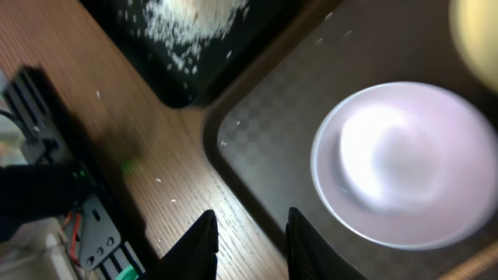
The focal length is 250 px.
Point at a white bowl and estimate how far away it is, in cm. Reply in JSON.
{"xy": [405, 148], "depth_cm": 21.1}
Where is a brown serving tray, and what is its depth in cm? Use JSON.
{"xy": [381, 43], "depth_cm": 23.4}
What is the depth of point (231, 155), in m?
0.271
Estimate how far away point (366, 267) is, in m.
0.224
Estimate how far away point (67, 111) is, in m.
0.354
